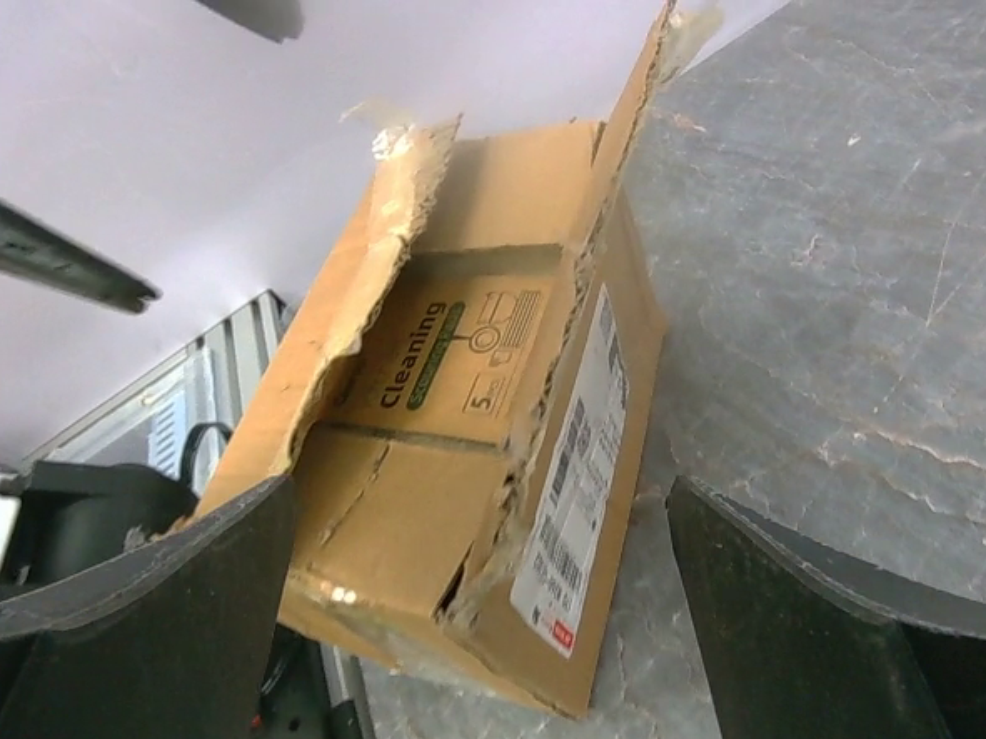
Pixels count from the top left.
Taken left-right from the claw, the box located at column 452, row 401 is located 0.012 metres to the left.
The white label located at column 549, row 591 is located 0.093 metres from the end effector's fingertips.
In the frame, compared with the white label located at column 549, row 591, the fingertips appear higher.
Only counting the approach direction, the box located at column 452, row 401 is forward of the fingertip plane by 0.075 metres.
